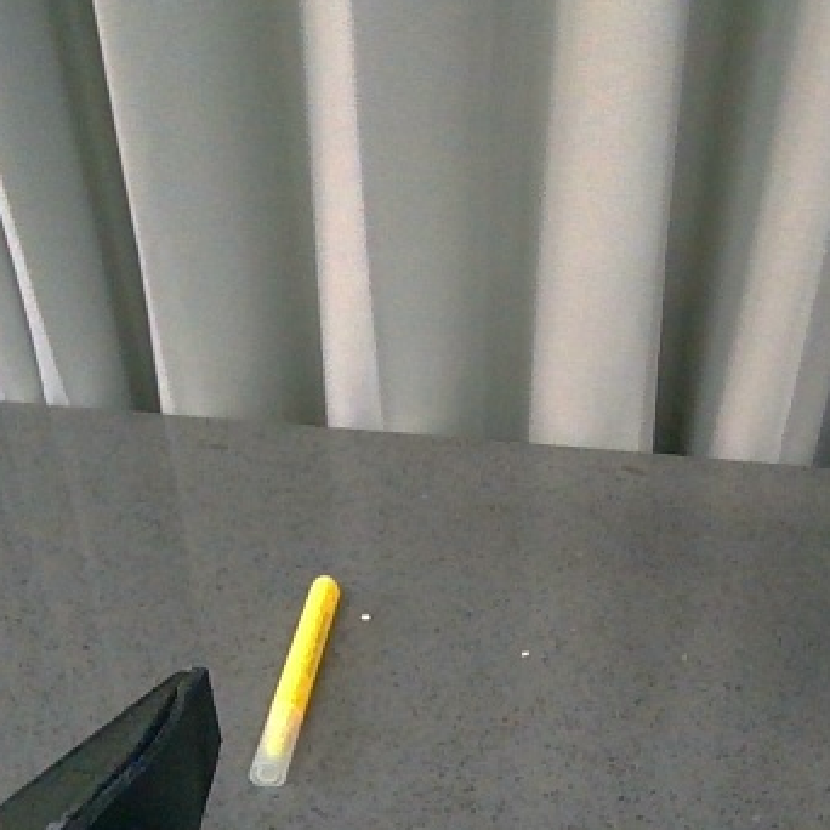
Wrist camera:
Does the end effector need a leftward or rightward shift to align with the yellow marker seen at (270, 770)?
left
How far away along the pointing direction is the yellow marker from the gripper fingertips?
22.3 centimetres
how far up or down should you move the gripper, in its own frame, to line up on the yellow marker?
down 23.3 centimetres
